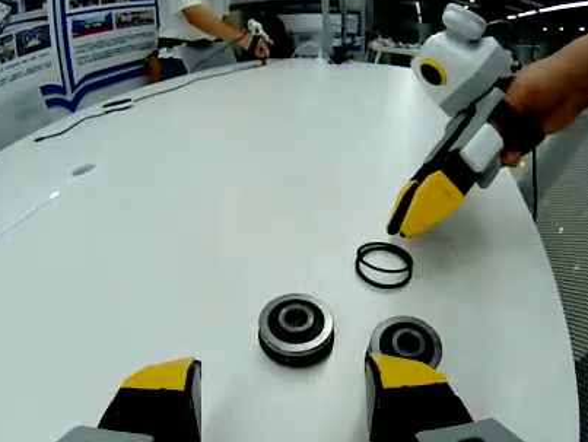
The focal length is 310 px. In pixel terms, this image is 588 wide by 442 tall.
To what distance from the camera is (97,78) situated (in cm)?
176.4

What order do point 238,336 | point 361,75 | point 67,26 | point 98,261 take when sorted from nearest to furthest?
1. point 238,336
2. point 98,261
3. point 361,75
4. point 67,26

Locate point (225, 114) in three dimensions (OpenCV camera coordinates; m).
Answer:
(-0.136, -0.213, 0.584)

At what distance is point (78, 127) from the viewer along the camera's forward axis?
0.63 meters

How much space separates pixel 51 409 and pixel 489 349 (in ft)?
0.90

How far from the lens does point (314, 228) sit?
0.27 m

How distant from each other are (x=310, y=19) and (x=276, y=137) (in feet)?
8.99

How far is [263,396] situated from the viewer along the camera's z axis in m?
0.14

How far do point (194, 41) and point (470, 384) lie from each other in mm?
1669

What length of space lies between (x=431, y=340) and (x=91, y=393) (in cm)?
19.7

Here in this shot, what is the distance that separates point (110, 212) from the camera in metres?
0.29

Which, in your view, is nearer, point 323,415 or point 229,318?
point 323,415

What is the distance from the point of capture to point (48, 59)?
4.377 feet

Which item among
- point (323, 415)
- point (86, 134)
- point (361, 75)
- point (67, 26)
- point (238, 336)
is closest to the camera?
point (323, 415)

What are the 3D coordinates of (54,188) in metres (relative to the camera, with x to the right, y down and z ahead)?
(-0.342, -0.046, 0.346)

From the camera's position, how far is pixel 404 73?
46.80 inches

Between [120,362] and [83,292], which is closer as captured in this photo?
[120,362]

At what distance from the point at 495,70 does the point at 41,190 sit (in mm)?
562

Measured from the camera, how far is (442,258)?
231mm

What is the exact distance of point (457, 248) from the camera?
0.787 feet

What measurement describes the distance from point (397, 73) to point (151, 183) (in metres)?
1.18

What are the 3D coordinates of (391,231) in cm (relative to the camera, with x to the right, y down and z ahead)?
(7.8, 0.8, 23.9)
